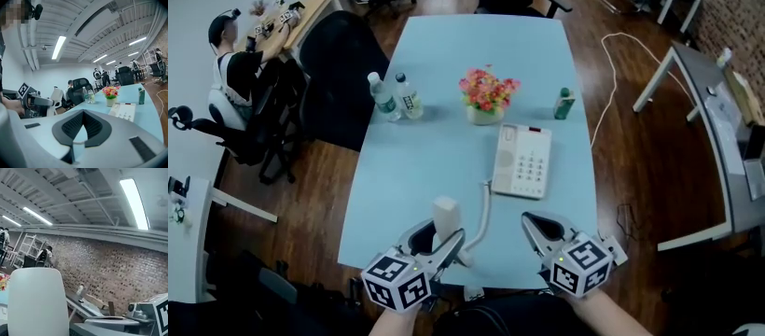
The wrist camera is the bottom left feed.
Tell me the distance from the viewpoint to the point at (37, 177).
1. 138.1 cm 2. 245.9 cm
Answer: 2.
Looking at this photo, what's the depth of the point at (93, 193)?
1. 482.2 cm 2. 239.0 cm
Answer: 2.
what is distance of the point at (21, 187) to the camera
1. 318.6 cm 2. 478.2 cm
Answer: 1.
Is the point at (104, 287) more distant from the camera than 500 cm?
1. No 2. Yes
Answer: 1.
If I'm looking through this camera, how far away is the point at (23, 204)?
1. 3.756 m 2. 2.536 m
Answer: 1.
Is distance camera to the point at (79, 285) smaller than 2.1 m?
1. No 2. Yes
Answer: 1.
